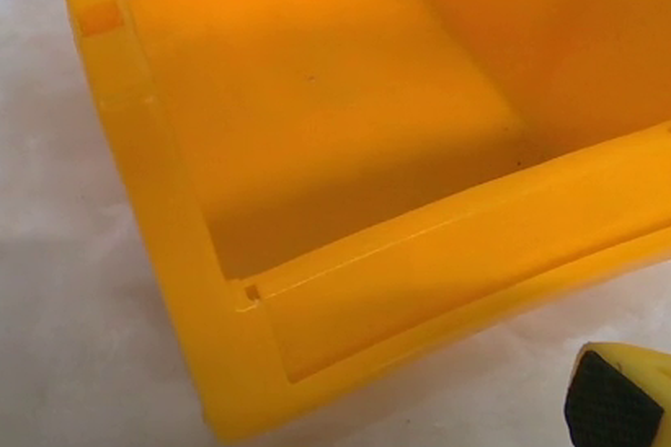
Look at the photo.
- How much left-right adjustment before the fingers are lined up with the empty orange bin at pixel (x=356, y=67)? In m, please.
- right by 0.032 m
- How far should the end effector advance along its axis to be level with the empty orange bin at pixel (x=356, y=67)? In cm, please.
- 11.7 cm
